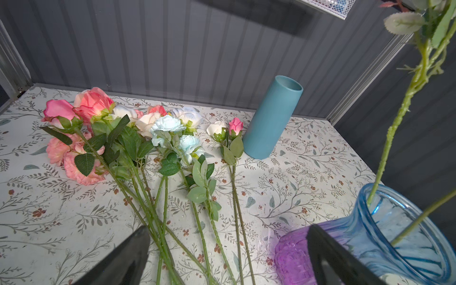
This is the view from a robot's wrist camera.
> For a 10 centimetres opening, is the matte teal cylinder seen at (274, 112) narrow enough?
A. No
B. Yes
B
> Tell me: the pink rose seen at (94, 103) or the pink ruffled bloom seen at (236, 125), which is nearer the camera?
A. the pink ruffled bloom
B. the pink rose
B
